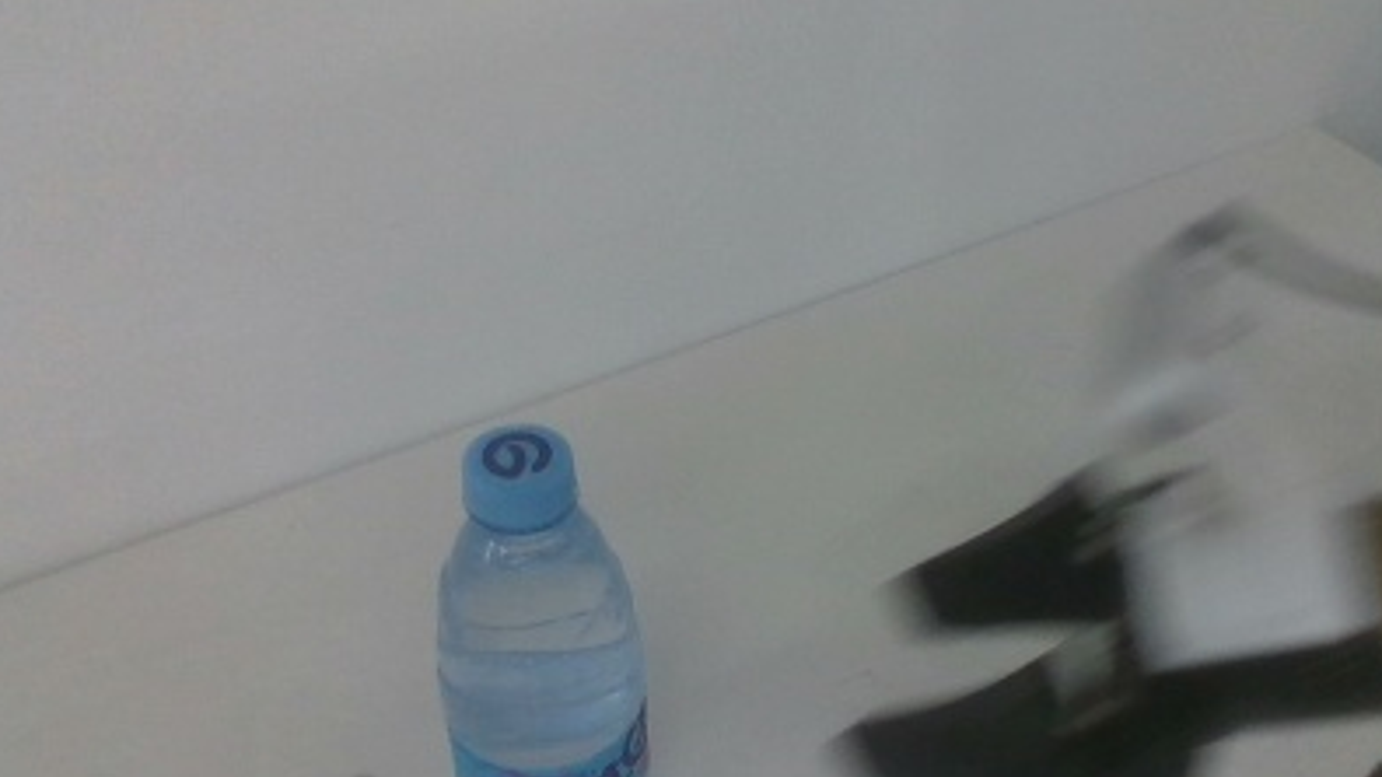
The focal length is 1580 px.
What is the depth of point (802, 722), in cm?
59.1
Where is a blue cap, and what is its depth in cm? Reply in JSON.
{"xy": [516, 456], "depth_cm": 45.5}
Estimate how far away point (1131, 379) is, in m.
0.365
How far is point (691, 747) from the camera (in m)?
0.582
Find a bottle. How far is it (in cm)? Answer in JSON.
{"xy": [540, 649], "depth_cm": 47.3}
